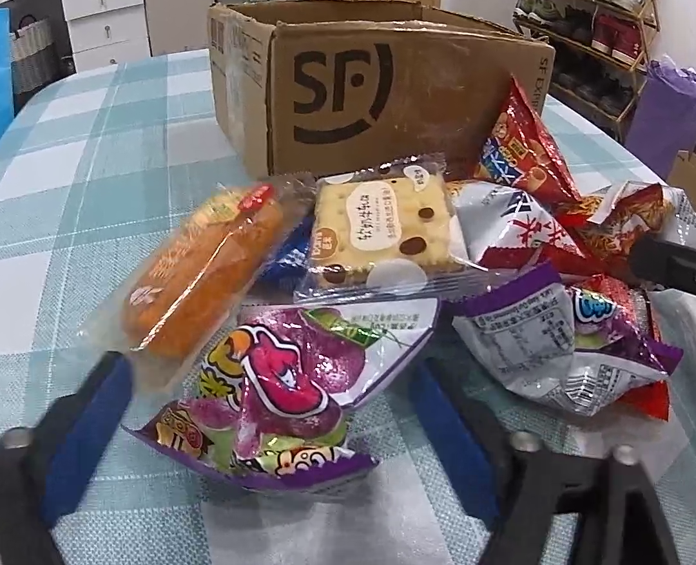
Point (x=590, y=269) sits 17.2 centimeters from the camera.
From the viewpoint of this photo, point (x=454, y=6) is 232.6 centimeters away.
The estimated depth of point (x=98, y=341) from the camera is 11.9 centimeters.
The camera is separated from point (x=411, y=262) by 13.8 centimeters.
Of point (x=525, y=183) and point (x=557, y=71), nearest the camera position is point (x=525, y=183).
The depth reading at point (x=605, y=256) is 17.4 centimeters.
